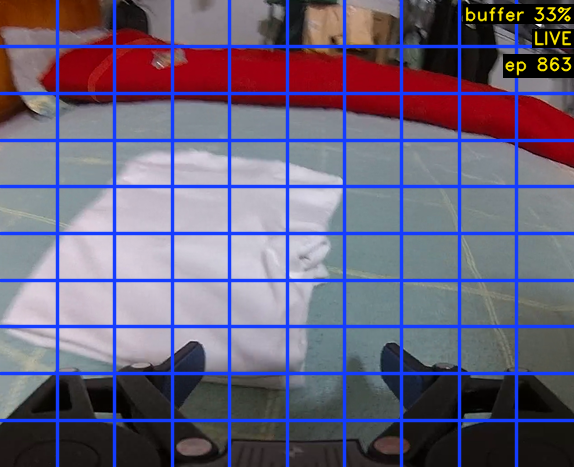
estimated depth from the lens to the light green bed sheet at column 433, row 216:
33.8 cm
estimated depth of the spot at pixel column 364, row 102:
71.0 cm
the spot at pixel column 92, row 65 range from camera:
74.4 cm
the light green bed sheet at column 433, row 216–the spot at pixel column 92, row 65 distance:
93.1 cm
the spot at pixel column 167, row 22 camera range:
193.8 cm
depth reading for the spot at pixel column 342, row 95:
70.6 cm
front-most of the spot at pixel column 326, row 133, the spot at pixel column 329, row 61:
the spot at pixel column 326, row 133
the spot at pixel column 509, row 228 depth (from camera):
34.3 cm
